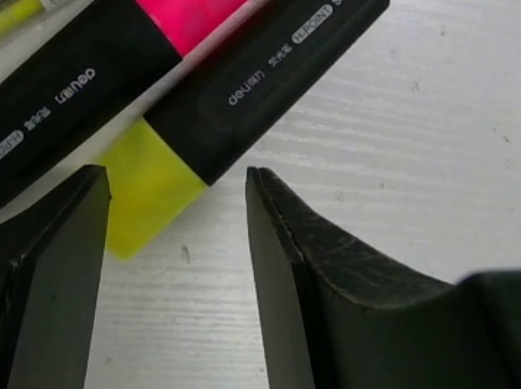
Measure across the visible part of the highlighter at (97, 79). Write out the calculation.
Real size ≈ 2.6 cm
Endpoints: (56, 33), (123, 108)
Size in pixels = √((123 - 56)² + (108 - 33)²) = 101 px
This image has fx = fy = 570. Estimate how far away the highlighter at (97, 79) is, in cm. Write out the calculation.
Depth = focal length · real size / size in pixels = 570 · 2.6 / 101 = 14.7 cm
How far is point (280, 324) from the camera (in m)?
0.091
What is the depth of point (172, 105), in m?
0.153
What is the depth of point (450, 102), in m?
0.184
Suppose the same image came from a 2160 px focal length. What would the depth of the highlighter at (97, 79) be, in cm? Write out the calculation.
Depth = focal length · real size / size in pixels = 2160 · 2.6 / 101 = 55.6 cm
